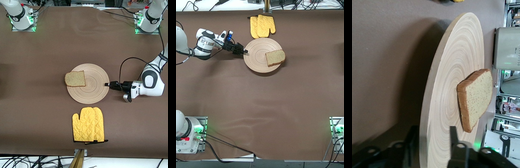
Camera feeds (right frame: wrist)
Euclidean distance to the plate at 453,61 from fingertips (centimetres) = 11.9
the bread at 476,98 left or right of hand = right
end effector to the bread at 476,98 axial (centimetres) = 16.0
